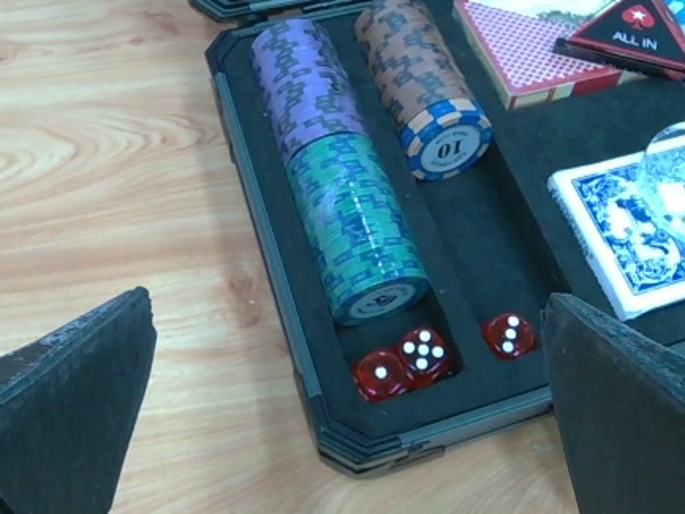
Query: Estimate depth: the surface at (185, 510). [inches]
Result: 10.7 inches
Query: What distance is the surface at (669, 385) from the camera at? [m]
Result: 0.094 meters
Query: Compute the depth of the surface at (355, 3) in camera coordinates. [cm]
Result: 33.1 centimeters
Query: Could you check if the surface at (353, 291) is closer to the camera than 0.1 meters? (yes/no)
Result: no
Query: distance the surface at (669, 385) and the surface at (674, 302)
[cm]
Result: 18.3 centimeters
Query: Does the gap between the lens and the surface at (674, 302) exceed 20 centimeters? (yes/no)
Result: yes
